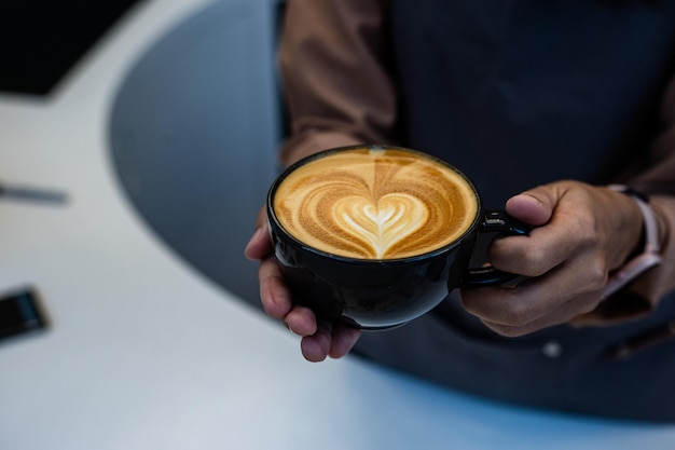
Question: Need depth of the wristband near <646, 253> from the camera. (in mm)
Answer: 687 millimetres

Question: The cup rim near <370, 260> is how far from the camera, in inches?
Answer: 20.9 inches

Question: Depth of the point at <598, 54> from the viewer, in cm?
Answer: 79.2 centimetres

